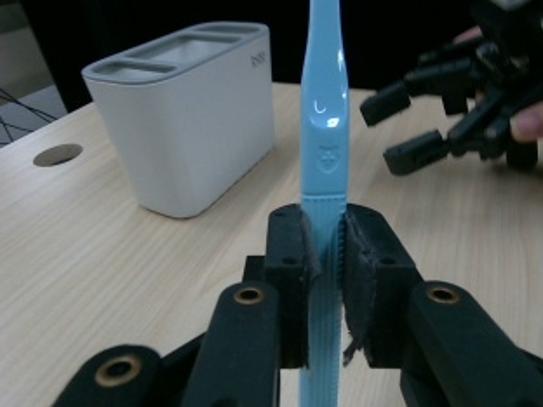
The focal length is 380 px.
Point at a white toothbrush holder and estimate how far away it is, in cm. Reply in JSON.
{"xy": [187, 113], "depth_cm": 25.4}
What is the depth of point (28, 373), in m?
0.20
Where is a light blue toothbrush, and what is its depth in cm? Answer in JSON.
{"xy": [324, 141], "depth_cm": 8.5}
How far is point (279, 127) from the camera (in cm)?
42.2
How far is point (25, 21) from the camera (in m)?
1.41
